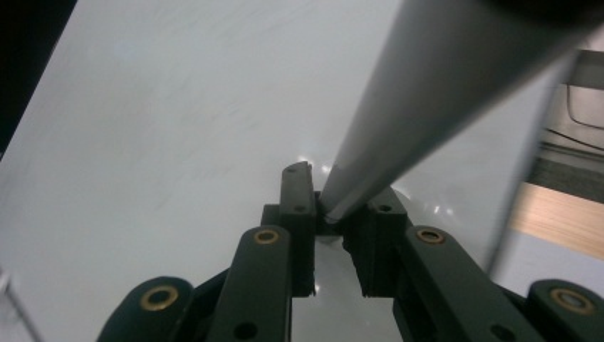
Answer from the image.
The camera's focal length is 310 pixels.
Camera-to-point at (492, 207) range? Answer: 10.3 centimetres.
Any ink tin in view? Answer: No.
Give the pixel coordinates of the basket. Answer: Not in view.
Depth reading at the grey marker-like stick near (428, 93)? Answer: 3.5 centimetres.
